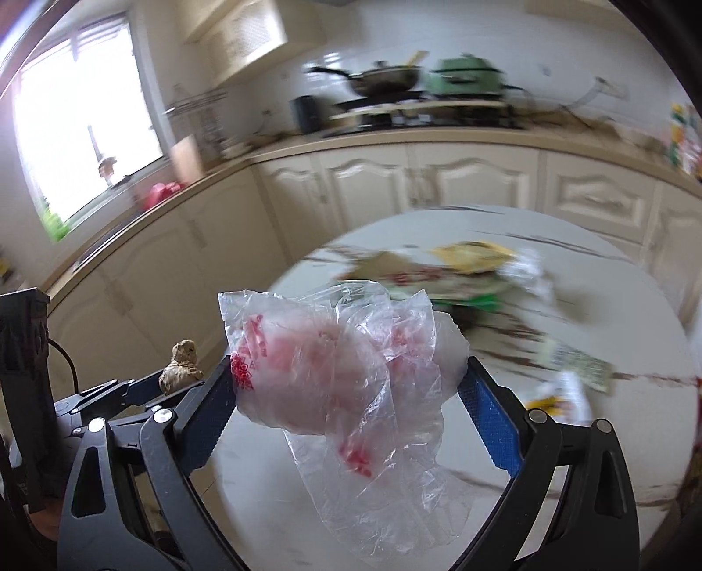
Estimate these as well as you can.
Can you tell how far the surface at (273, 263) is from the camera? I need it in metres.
1.48 m

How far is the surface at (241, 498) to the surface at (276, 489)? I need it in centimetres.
3 cm

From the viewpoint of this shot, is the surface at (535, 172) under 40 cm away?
no

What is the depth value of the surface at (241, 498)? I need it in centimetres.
16 cm

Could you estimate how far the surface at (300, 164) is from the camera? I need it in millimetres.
1072 mm

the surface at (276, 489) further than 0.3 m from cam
no

